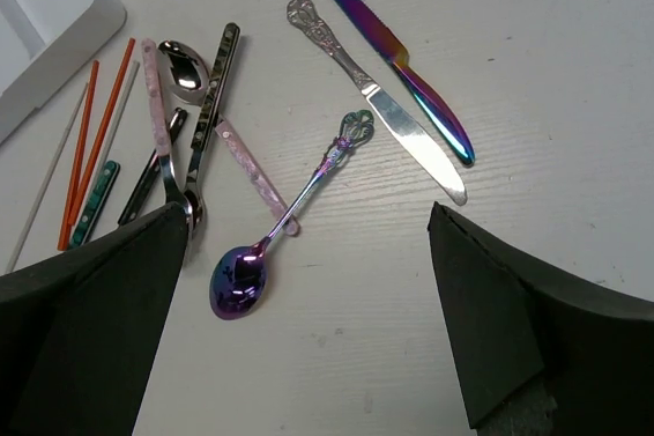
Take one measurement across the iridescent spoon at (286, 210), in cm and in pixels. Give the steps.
Real span ≈ 19.3 cm
Edge pixels: (215, 314), (355, 112)
Span in pixels = √((355 − 215)² + (314 − 112)²) = 246 px
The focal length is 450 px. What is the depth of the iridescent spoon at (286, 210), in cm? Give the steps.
Depth = focal length × real span / span in pixels = 450 × 19.3 / 246 = 35.3 cm
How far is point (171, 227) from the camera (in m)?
0.136
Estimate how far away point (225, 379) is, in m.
0.349
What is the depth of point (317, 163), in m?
0.366
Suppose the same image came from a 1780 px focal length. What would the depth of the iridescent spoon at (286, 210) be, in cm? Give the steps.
Depth = focal length × real span / span in pixels = 1780 × 19.3 / 246 = 139.7 cm
